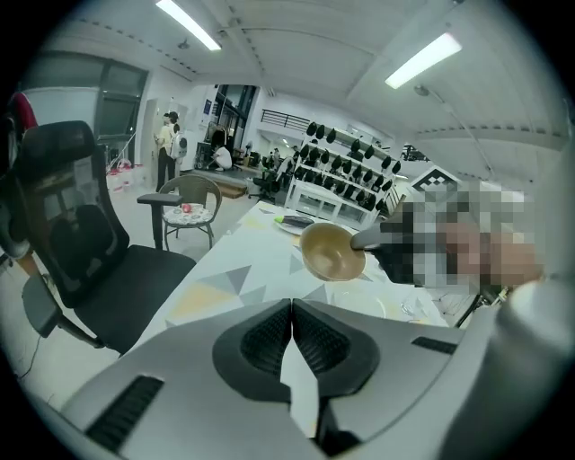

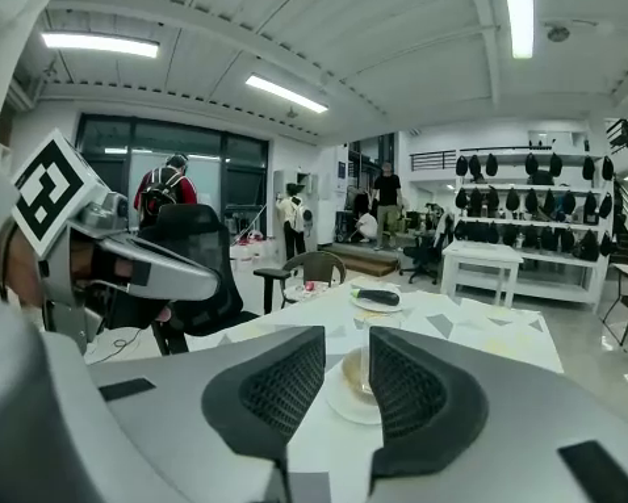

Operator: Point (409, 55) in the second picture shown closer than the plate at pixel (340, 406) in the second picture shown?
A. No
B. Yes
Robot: A
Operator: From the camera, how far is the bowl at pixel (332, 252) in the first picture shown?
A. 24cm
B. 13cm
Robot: A
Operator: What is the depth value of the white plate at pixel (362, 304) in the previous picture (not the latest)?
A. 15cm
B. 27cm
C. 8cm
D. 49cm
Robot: B
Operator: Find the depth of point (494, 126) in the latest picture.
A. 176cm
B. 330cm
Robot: B
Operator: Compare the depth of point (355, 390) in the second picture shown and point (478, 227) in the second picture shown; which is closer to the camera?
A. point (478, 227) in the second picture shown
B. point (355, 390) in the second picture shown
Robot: B
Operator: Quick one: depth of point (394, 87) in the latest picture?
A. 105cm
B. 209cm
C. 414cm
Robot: B
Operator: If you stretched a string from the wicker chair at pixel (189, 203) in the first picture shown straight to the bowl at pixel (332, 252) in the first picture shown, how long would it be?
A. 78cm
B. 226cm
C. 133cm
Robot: C
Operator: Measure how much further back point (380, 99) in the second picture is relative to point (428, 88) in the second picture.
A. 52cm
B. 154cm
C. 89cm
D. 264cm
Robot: A
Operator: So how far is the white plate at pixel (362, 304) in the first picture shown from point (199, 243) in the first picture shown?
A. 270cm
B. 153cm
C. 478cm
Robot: B
